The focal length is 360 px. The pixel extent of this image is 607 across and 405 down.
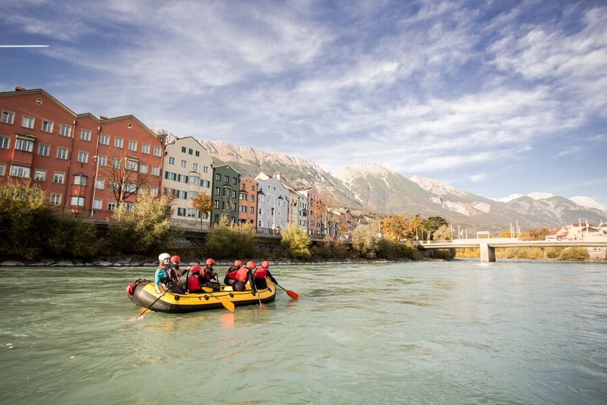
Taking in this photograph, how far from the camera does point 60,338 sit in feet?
28.5

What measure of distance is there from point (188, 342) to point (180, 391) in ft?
10.2

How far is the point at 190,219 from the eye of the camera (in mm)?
55152

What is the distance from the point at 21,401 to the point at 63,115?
4597 centimetres

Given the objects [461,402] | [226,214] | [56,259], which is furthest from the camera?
[226,214]

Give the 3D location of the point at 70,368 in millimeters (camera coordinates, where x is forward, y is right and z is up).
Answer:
(6747, -4441, -3163)

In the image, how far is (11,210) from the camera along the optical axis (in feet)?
85.0

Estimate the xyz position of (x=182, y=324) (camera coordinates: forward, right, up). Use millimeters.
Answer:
(10877, -3714, -3741)

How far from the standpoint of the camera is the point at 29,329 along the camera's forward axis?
9.35 metres

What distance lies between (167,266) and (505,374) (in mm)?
10367

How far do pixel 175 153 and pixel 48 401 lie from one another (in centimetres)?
5308

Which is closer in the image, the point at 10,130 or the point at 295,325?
the point at 295,325

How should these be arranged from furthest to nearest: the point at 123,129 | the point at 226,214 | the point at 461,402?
the point at 226,214, the point at 123,129, the point at 461,402

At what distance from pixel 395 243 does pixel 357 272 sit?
128ft

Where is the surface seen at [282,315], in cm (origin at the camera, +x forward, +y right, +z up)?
(1296, -77, -410)

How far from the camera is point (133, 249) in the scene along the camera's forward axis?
113 feet

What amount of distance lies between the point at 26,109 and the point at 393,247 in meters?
61.9

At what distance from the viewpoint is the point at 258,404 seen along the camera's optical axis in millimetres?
5537

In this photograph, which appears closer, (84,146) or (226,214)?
(84,146)

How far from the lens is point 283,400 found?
18.9 ft

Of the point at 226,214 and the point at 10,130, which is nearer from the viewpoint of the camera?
the point at 10,130

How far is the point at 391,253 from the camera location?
234ft

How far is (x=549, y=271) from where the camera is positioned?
43.7 metres
